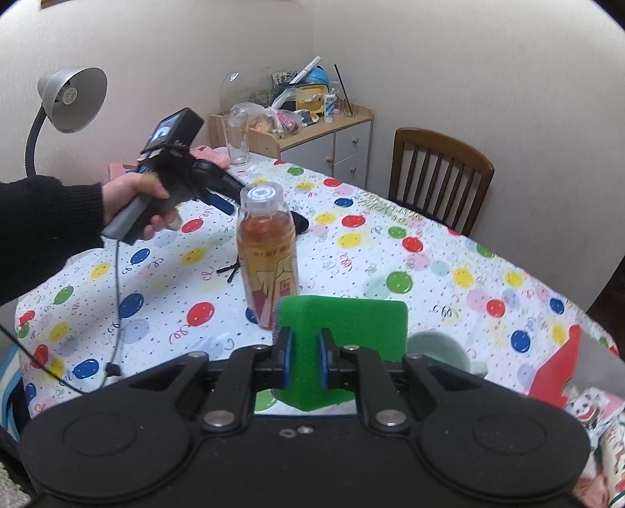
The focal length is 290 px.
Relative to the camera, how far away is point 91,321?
378 millimetres

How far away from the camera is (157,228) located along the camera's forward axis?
1.091ft

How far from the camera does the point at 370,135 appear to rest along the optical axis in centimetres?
120.1

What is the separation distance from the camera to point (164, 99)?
74.7 cm

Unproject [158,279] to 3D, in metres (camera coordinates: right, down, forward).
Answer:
(-0.253, 0.021, 0.451)

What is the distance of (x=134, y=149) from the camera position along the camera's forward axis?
755mm

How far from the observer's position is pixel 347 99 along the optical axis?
1.095 metres

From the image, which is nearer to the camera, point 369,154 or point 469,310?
point 469,310

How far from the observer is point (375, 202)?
2.032 ft

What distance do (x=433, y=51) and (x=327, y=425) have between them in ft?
4.080

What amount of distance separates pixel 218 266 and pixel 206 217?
16.3cm

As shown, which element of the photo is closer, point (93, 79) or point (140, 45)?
point (93, 79)

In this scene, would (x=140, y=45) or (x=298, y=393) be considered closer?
(x=298, y=393)

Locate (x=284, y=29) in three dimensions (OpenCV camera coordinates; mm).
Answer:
(-92, -1016, 934)

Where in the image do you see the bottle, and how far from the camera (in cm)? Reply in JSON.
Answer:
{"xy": [268, 254], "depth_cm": 30.3}

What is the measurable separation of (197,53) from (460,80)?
95.8cm

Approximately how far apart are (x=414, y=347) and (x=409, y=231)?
31.0cm

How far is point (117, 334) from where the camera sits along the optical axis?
36.3 centimetres
